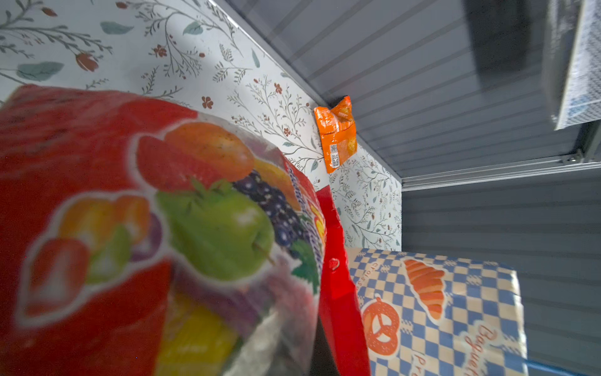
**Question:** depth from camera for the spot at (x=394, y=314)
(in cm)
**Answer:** Around 24.5 cm.

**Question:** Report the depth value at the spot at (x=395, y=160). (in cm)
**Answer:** Around 74.2 cm.

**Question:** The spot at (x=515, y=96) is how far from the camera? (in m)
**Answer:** Around 0.429 m.

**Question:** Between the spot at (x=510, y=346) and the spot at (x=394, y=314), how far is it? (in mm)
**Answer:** Around 97 mm.

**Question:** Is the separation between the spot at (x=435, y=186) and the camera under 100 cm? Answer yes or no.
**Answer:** Yes.

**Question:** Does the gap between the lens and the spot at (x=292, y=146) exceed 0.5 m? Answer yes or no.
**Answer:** No.

